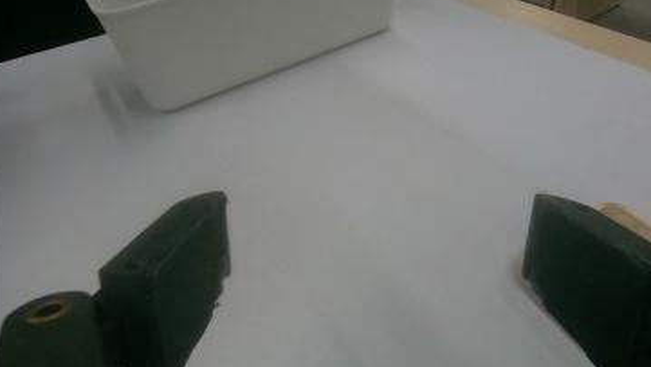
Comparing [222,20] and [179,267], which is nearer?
[179,267]

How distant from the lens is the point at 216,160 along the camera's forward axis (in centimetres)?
29.9

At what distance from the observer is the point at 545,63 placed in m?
0.349

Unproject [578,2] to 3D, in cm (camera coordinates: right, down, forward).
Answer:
(110.8, -79.6, 167.1)

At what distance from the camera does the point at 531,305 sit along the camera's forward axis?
0.196 metres

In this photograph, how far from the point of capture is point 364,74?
362 mm

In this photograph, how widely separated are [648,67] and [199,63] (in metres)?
0.417

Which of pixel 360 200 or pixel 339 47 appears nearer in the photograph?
pixel 360 200

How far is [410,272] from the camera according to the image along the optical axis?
21.7 centimetres

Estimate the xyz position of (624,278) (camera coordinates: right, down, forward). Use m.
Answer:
(0.053, 0.017, 0.066)

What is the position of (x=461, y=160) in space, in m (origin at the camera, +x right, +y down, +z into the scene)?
(0.096, -0.016, 0.273)

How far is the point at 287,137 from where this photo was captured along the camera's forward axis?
0.310 meters

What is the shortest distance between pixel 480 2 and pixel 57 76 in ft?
1.627

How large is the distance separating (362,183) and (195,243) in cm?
19.8

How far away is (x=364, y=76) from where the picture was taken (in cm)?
36.1

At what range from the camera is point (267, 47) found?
1.166 feet

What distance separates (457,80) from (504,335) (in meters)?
0.231

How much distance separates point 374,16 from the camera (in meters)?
0.396

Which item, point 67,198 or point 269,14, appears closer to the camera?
point 67,198

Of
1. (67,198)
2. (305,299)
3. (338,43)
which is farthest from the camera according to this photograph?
(338,43)

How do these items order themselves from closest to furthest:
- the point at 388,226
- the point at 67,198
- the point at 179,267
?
the point at 179,267 < the point at 388,226 < the point at 67,198

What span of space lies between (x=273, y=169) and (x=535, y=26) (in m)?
0.360

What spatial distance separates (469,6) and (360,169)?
0.294 metres
